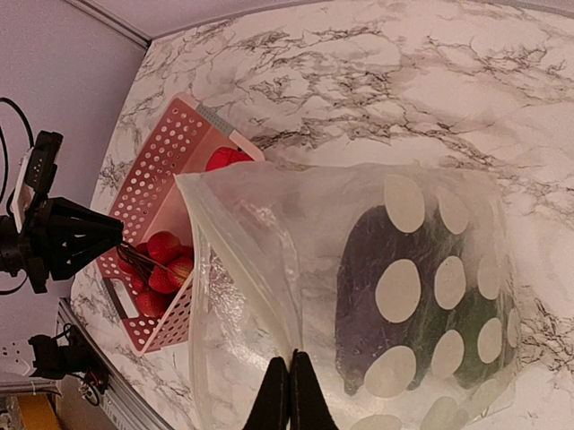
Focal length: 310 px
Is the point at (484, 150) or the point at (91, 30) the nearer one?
The point at (484, 150).
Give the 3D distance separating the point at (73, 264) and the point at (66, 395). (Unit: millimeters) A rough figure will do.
Approx. 676mm.
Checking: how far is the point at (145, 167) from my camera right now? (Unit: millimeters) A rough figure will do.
Approx. 418mm.
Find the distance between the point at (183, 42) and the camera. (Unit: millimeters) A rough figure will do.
Approx. 566mm.
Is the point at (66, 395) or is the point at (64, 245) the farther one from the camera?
The point at (66, 395).
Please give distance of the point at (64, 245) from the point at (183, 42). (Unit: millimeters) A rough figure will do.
Approx. 501mm.
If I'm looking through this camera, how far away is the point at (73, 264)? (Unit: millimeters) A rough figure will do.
Approx. 264mm.
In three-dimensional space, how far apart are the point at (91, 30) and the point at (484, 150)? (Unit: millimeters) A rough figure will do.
Approx. 847mm.
